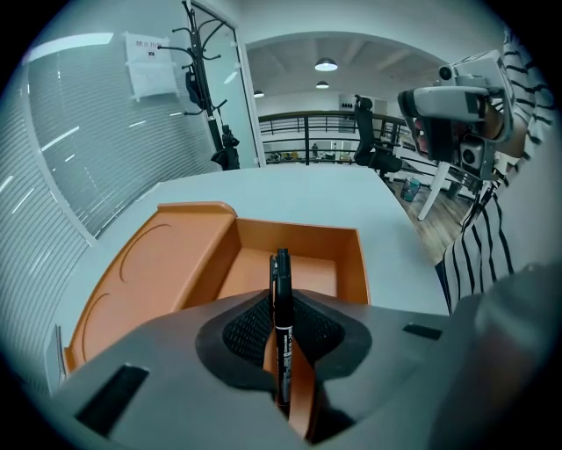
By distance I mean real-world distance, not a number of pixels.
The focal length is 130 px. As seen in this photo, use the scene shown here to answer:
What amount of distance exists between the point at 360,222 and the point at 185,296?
23.7 centimetres

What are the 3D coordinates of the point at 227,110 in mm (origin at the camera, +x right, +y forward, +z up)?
(-590, 1175, 1308)

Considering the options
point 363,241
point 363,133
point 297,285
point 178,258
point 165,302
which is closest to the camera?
point 165,302

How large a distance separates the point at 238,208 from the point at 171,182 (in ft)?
1.773

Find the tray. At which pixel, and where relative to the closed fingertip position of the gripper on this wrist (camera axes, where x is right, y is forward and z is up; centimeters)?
(299, 264), offset (1.6, 4.2, 0.7)

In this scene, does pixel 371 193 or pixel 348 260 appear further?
pixel 371 193

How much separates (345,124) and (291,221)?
3502 millimetres

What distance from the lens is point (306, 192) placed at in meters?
0.282

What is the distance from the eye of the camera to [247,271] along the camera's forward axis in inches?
5.97

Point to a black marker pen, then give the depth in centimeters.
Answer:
(283, 325), 9.0 centimeters

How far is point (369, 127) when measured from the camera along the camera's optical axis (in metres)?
1.205

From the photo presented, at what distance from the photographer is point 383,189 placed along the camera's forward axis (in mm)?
257

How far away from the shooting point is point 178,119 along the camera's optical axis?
623 millimetres

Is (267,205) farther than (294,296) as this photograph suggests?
Yes

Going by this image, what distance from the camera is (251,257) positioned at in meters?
0.163

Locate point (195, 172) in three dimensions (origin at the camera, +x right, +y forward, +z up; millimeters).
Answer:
(-648, 882, 402)

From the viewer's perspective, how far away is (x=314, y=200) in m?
0.254

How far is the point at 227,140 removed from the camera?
2.162 ft

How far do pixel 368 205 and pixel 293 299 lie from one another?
224 millimetres
